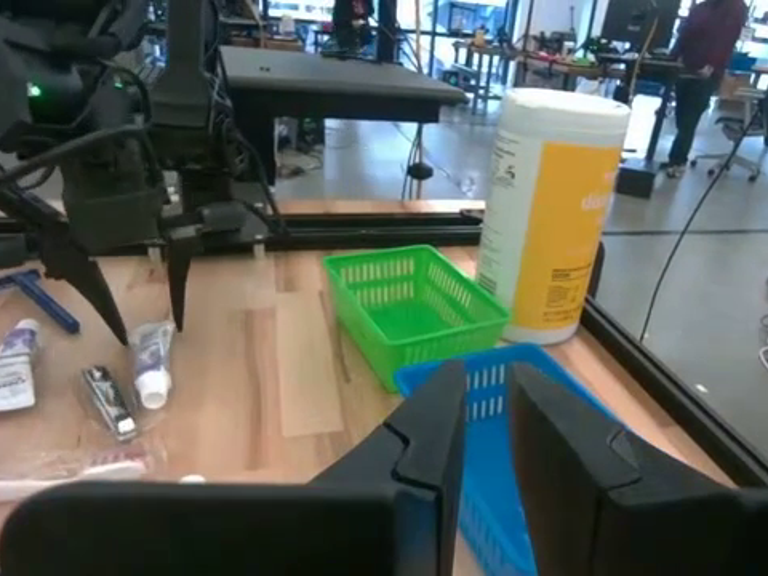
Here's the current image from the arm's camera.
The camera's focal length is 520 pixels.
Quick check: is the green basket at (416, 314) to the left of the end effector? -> Yes
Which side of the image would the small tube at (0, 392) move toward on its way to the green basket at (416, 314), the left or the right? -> Right
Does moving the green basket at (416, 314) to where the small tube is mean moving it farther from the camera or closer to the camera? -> Closer
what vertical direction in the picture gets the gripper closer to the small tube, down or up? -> Down
